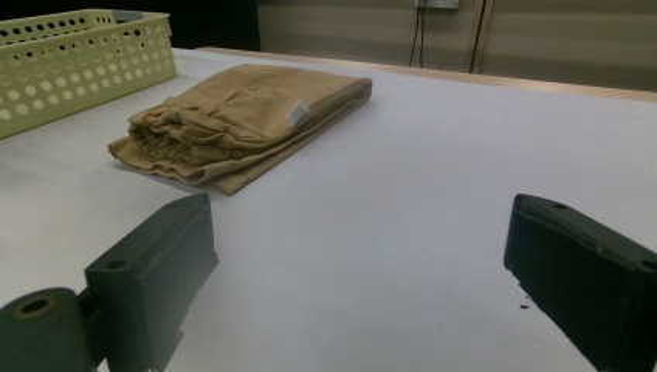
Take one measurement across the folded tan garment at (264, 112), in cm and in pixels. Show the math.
Real size ≈ 21.5 cm
Edge pixels: (146, 172), (340, 75)
Size in the image = √((340 − 146)² + (172 − 75)²) = 217 px
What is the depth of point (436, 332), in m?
0.156
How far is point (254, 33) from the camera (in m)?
1.398
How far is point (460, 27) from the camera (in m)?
1.333
